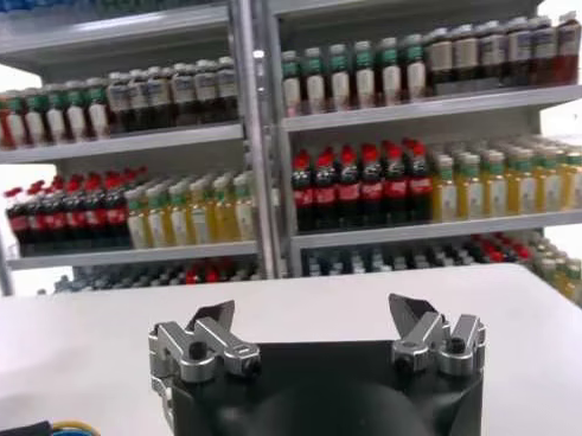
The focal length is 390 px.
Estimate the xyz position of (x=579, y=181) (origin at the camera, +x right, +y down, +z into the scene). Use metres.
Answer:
(0.817, -0.102, 1.079)

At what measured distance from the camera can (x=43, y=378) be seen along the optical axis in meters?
0.478

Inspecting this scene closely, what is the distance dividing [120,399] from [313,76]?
3.256ft

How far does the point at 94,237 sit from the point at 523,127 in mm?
1552

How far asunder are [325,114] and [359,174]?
0.210 m

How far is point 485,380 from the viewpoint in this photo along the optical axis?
37.5 centimetres

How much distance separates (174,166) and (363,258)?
0.817 meters

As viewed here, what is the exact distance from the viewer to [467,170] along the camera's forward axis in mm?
1119

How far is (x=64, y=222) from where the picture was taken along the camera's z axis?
1318 millimetres

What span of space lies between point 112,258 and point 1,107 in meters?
0.608

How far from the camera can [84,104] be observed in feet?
4.189

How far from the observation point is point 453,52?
1.101 meters

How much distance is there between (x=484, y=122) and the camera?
1397 mm

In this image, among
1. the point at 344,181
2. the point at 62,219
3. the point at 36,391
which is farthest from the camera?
the point at 62,219

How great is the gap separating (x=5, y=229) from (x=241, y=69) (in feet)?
5.805

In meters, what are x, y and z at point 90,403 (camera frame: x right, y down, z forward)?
(-0.213, 0.197, 0.420)

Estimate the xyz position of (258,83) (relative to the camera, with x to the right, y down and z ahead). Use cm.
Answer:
(-8.4, -35.5, 104.5)

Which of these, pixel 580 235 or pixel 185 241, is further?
pixel 580 235

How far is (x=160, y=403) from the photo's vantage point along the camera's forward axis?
407 mm

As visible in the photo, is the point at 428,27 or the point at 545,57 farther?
the point at 428,27

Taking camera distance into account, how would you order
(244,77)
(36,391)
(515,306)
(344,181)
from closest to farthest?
(36,391) → (515,306) → (244,77) → (344,181)

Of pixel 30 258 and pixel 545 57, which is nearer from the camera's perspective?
pixel 545 57

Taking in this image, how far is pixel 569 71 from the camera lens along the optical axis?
3.502 ft
